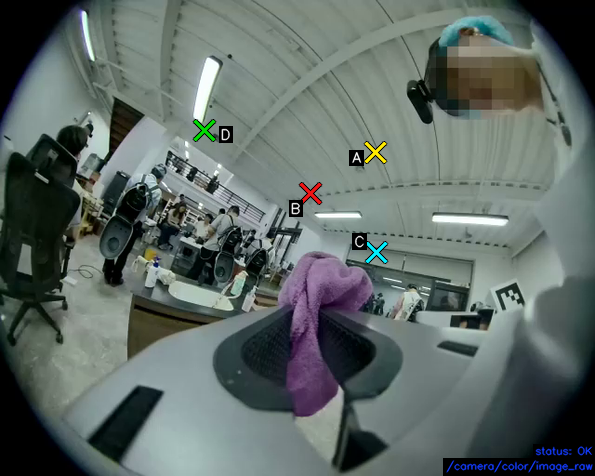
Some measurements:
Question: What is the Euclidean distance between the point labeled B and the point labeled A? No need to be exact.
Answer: Approximately 1.9 m

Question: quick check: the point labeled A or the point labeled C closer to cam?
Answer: The point labeled A

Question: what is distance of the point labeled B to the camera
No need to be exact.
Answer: Approximately 3.3 m

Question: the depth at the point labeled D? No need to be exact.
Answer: Approximately 2.1 m

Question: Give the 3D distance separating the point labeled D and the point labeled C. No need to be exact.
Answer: Approximately 5.3 m

